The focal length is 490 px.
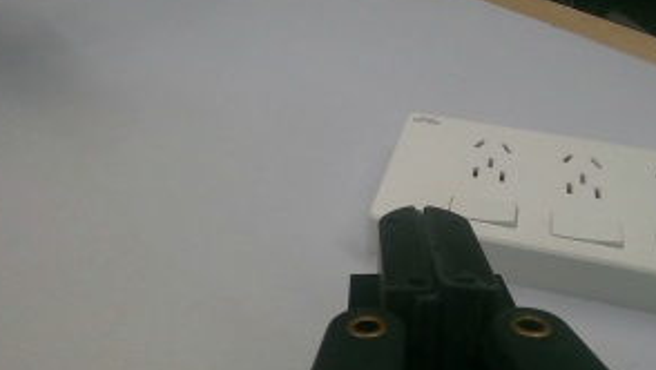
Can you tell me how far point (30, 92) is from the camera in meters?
0.340

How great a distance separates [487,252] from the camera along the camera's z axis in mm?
200

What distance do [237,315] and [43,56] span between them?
28.8cm

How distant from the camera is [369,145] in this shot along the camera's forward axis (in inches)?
11.36

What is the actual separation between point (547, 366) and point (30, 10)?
1.671 ft

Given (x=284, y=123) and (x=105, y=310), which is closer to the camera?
(x=105, y=310)

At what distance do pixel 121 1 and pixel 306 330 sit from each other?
391 mm

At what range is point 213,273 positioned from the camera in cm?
21.8

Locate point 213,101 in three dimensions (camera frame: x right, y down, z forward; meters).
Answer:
(-0.074, -0.054, 0.329)

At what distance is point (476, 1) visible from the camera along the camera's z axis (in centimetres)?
45.9

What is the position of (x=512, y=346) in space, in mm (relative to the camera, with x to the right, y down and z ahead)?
(25, 22, 63)

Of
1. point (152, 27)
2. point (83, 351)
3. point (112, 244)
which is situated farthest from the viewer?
point (152, 27)

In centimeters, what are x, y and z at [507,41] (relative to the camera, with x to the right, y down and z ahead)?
(14.7, -11.7, 39.1)

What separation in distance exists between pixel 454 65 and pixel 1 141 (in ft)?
0.974

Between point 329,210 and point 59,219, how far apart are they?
0.132m

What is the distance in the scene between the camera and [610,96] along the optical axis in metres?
0.321

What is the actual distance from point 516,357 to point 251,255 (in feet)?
0.575

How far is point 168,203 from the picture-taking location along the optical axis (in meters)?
0.254

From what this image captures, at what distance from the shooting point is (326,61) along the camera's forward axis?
0.370 metres

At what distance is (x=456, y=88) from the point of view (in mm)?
337

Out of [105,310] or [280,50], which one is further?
[280,50]

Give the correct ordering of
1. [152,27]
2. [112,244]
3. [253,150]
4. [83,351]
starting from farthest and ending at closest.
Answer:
[152,27] > [253,150] > [112,244] > [83,351]

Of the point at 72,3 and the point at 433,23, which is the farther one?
the point at 72,3
